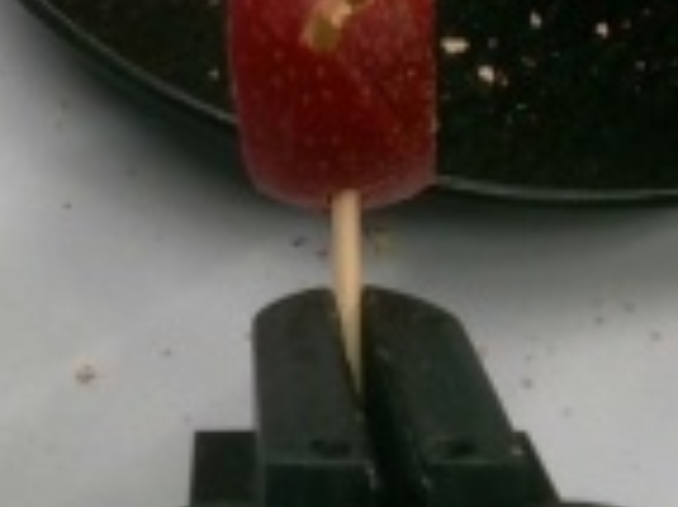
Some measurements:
Q: the depth at pixel <433, 225>, in metres?
A: 0.186
Q: Kindly provide the distance between pixel <277, 106> and pixel <258, 210>. Answer in metres.
A: 0.093
Q: closest to cam between pixel <509, 244> and pixel <485, 419>?
A: pixel <485, 419>
Q: Would pixel <258, 210> be more than 0.09 m from the camera in this shot?
A: Yes
Q: Which sits closer to the camera, pixel <277, 106> or pixel <523, 201>, in this frame?
A: pixel <277, 106>
